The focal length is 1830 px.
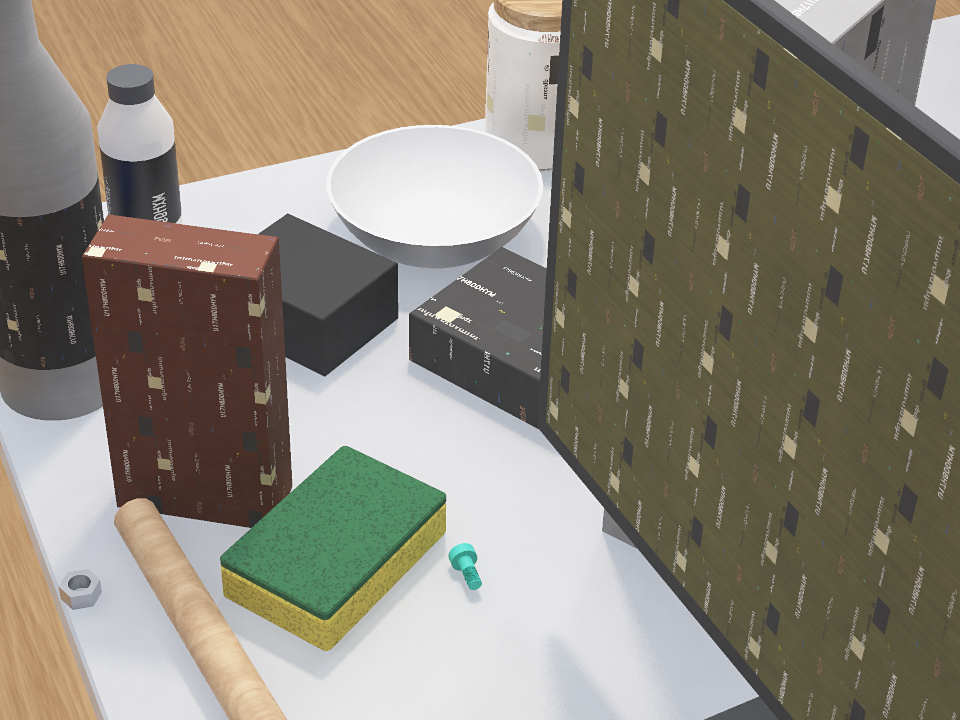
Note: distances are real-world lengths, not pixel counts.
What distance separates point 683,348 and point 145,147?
0.522 meters

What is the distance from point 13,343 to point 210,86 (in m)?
1.584

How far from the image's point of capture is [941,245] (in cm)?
61.3

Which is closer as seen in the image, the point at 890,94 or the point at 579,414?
the point at 890,94

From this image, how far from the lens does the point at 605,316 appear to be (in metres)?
0.853

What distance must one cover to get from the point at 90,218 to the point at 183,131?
4.926 feet

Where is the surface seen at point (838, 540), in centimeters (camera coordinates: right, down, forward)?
(14.2, 7.2, 72.5)

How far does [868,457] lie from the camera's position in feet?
2.260

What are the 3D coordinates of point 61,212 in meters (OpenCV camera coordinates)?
(-0.234, -0.082, 1.021)

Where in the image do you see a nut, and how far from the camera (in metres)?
[80,582], 0.999 metres

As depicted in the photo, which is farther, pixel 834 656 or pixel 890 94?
pixel 834 656

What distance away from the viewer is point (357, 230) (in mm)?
1199

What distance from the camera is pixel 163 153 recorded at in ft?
3.956

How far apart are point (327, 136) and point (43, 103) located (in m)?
1.533

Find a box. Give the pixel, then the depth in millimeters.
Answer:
(330, 294), 1137 millimeters

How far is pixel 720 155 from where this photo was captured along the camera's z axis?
2.371 feet

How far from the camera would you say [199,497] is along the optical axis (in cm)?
103.2

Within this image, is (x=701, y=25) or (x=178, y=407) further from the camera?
(x=178, y=407)

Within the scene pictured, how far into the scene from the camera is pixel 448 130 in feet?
4.237
